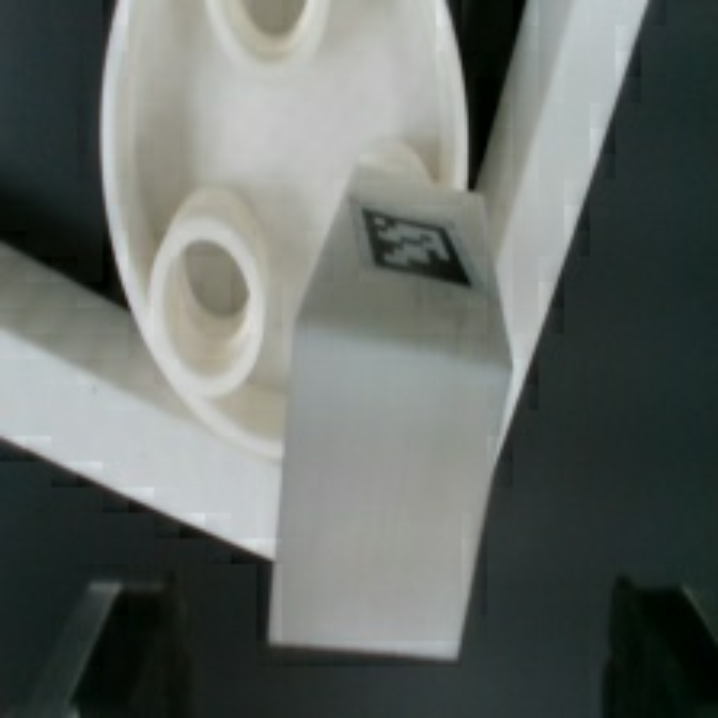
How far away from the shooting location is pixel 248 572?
20.7 cm

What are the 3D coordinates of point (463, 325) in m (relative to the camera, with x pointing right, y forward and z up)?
(0.017, 0.087, 0.003)

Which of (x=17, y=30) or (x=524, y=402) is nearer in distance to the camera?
(x=17, y=30)

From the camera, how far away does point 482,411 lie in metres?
0.08

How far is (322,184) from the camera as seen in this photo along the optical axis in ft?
0.54

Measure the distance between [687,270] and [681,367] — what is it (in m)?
0.02

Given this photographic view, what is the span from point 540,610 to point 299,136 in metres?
0.16

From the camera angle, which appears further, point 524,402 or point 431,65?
point 524,402

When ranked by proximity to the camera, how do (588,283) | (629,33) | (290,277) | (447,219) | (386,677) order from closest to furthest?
(447,219)
(629,33)
(290,277)
(588,283)
(386,677)

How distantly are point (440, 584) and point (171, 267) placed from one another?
0.318ft

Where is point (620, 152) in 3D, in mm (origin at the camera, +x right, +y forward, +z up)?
(93, 184, 41)

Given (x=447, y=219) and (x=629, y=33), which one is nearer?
(x=447, y=219)

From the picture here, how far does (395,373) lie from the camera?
7.9 centimetres

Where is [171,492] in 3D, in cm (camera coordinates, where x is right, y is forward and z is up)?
(-6.1, 16.1, -2.5)

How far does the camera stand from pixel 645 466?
21.8cm

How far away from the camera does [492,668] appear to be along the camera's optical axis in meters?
0.23

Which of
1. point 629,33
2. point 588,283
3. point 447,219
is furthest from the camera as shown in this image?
point 588,283

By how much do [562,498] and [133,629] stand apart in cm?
18.6

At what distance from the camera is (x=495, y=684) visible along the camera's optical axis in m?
0.24

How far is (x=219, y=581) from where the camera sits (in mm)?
206

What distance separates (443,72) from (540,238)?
41mm

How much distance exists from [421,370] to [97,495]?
0.520 feet

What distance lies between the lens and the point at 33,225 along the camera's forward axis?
0.17m
